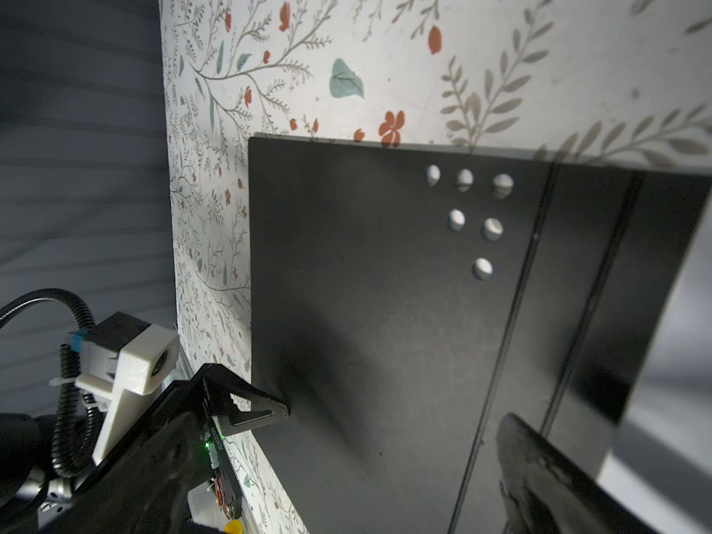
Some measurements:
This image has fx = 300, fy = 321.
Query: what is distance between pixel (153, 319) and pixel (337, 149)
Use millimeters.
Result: 679
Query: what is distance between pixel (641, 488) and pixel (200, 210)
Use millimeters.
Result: 450
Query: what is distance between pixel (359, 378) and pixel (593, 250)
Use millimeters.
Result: 134
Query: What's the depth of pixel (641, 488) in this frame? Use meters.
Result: 0.094
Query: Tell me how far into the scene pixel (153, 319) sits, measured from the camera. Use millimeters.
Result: 659
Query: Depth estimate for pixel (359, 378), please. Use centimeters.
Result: 18.4
